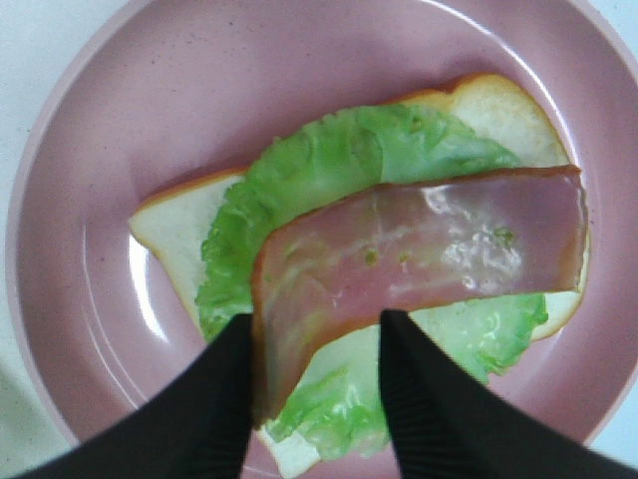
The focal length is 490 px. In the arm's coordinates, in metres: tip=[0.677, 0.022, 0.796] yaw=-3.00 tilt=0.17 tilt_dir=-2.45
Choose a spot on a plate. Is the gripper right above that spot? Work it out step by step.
Plate: pixel (186, 85)
Going straight down, the gripper lands at: (316, 346)
Gap right in the picture ≈ -0.034 m
Gap up in the picture ≈ 0.059 m
Picture right, in the arm's axes = (cos(yaw), sin(yaw)) = (cos(-3.00), sin(-3.00)) = (-0.990, -0.141)
Picture up, in the arm's axes = (-sin(yaw), cos(yaw)) = (0.141, -0.990)
Move = gap right × picture right + gap up × picture up = -0.034 × (-0.990, -0.141) + 0.059 × (0.141, -0.990) = (0.042, -0.054) m
Target = tip + move = (0.677, 0.022) + (0.042, -0.054) = (0.719, -0.032) m
Length of the move = √(0.042² + (-0.054)²) = 0.068 m
Lined up (within 0.02 m)? 0.068 ≥ 0.02, so no
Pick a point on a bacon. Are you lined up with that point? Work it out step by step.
Bacon: pixel (503, 232)
Going straight down, the gripper lands at: (316, 346)
Gap right in the picture ≈ 0.061 m
Gap up in the picture ≈ 0.020 m
Picture right, in the arm's axes = (cos(yaw), sin(yaw)) = (cos(-3.00), sin(-3.00)) = (-0.990, -0.141)
Picture up, in the arm's axes = (-sin(yaw), cos(yaw)) = (0.141, -0.990)
Move = gap right × picture right + gap up × picture up = 0.061 × (-0.990, -0.141) + 0.020 × (0.141, -0.990) = (-0.058, -0.028) m
Target = tip + move = (0.677, 0.022) + (-0.058, -0.028) = (0.619, -0.006) m
Length of the move = √((-0.058)² + (-0.028)²) = 0.064 m
Lined up (within 0.02 m)? 0.064 ≥ 0.02, so no
